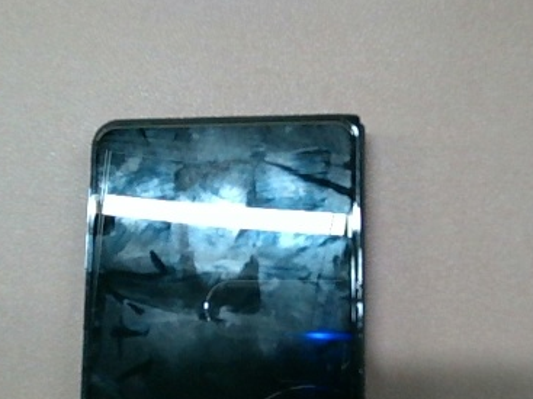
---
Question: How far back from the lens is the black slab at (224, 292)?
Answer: 139 millimetres

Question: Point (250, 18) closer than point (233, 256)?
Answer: nope

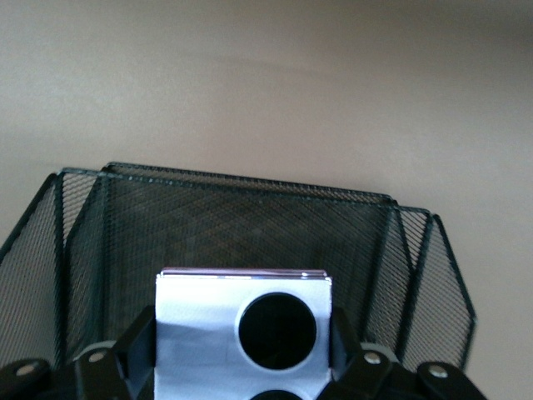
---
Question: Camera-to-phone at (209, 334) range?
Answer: 134 millimetres

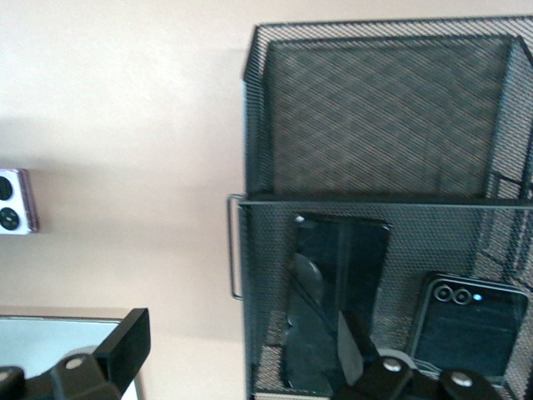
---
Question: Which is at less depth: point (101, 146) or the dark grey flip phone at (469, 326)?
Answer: the dark grey flip phone at (469, 326)

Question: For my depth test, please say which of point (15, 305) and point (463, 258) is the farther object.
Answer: point (15, 305)

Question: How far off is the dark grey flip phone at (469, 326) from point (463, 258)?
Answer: 147 millimetres

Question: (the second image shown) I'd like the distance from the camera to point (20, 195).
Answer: 257 millimetres

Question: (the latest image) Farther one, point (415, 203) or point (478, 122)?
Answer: point (478, 122)

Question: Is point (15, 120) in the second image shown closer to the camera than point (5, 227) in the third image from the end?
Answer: nope

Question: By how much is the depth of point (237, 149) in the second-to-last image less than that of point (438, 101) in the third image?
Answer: 67 millimetres

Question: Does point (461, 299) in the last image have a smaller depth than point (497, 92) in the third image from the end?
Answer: nope

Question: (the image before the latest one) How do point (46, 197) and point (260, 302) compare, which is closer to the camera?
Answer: point (260, 302)

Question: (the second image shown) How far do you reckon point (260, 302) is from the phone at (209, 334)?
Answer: 25 millimetres

